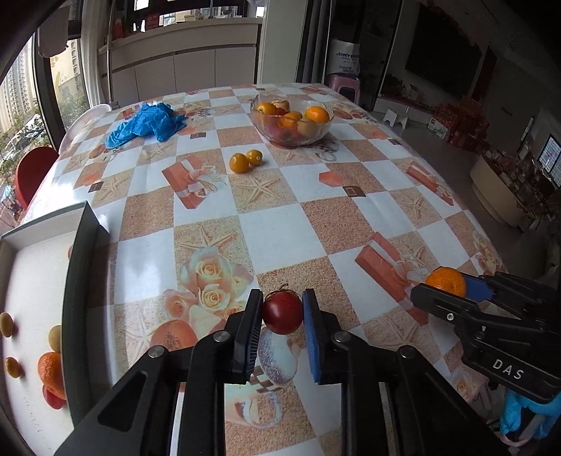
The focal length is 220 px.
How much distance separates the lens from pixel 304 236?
193 millimetres

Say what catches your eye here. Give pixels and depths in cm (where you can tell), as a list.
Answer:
- small red fruit [282, 312]: 10.9 cm
- crumpled blue cloth [147, 123]: 25.7 cm
- red chair [33, 172]
- patterned tablecloth [351, 218]: 21.5 cm

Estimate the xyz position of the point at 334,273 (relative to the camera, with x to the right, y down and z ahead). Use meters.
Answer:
(0.042, 0.028, 0.174)

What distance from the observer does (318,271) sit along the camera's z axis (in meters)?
0.173

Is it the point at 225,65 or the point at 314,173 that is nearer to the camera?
the point at 314,173

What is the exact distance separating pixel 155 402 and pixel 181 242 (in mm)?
149

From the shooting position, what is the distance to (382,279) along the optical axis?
174mm

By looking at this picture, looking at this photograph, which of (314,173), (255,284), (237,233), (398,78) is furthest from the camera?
(398,78)

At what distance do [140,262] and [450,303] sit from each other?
0.238m

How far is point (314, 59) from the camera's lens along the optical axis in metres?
1.120

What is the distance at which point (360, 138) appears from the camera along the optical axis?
1.104 feet

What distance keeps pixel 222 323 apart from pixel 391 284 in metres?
0.145

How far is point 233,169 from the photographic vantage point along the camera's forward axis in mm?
233

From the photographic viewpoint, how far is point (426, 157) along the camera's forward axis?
1625mm

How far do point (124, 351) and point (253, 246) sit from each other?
13.9 centimetres

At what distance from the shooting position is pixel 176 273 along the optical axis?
0.157 m

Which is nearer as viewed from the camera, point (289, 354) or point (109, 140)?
point (289, 354)

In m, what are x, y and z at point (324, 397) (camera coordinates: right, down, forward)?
(0.028, 0.105, 0.114)
